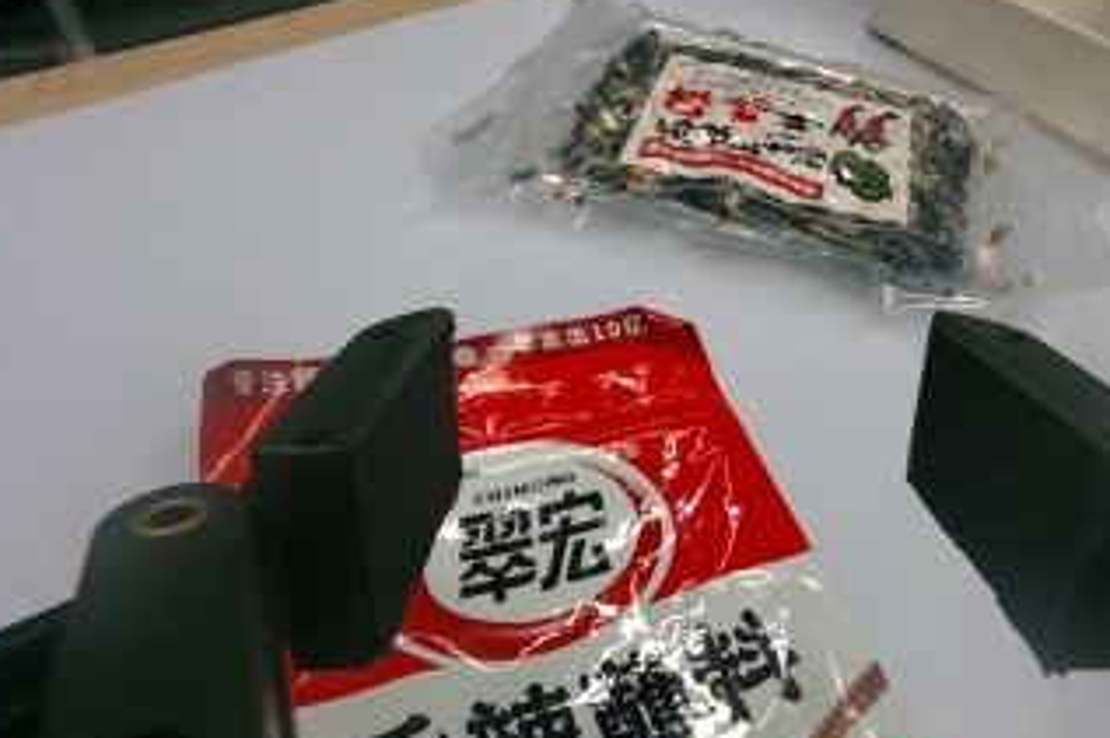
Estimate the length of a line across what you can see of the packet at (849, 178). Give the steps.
Actual size ≈ 24.5 cm
Edge pixels: (503, 84), (1040, 230)
Apparent size = √((1040 − 503)² + (230 − 84)²) = 556 px
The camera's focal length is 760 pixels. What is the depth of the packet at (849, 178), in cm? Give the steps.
Distance = focal length × actual size / apparent size = 760 × 24.5 / 556 = 33.5 cm
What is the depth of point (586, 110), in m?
0.333
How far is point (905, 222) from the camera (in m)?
0.301
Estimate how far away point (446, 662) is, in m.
0.187
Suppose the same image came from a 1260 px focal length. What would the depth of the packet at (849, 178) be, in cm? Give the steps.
Distance = focal length × actual size / apparent size = 1260 × 24.5 / 556 = 55.5 cm
